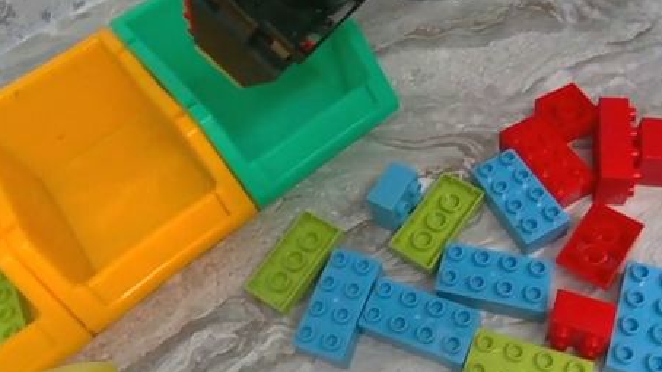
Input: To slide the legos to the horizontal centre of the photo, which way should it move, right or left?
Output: left
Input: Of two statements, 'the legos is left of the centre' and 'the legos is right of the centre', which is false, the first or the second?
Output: the first
